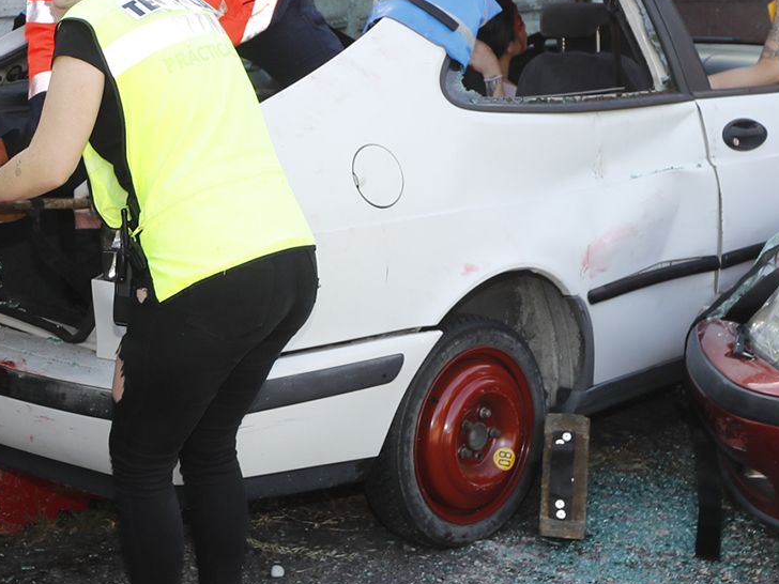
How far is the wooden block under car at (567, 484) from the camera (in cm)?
422.3
